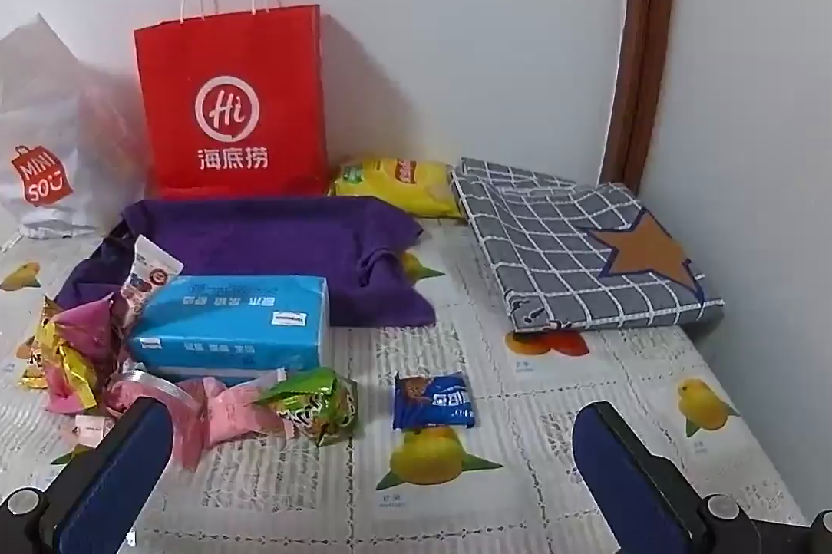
If this were one lens of a stereo pair, which would show the smaller disparity between left and right images: the brown star or the green packet seen at (x=318, y=401)?
1. the green packet
2. the brown star
2. the brown star
Starting at the green packet seen at (x=318, y=401) in the picture, which direction, right or left, leads horizontally to the brown star?
1. right
2. left
1. right
If you covered the half of the photo that does show the brown star, which half would stay visible, left or right?
1. left
2. right
1. left
If the camera's view of one object were obstructed by the other after lining them up, which would be doing the obstructing, the green packet seen at (x=318, y=401) or the brown star?
1. the brown star
2. the green packet
2. the green packet
